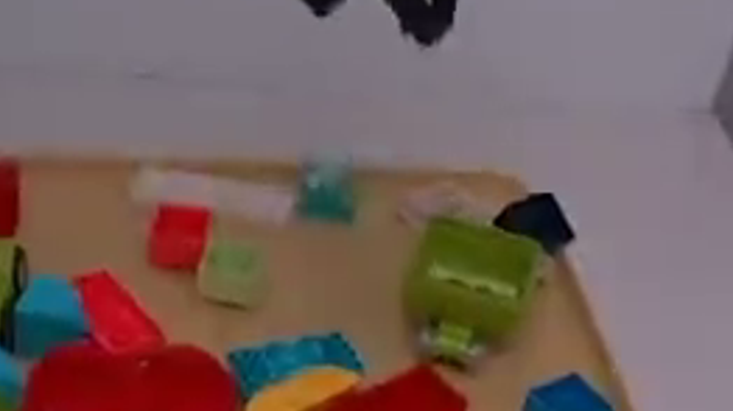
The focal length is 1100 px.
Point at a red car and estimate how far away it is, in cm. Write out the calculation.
Pixel: (163, 406)
Opposite edges: (20, 408), (239, 408)
Apparent span = 239 - 20 = 219 px
Real span ≈ 9.5 cm
Distance from the camera = focal length * real span / apparent span = 1100 * 9.5 / 219 = 47.7 cm
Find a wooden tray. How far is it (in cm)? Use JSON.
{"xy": [337, 272], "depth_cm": 62.7}
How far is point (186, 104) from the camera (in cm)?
76.7
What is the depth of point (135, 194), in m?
0.658
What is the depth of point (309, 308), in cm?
59.9
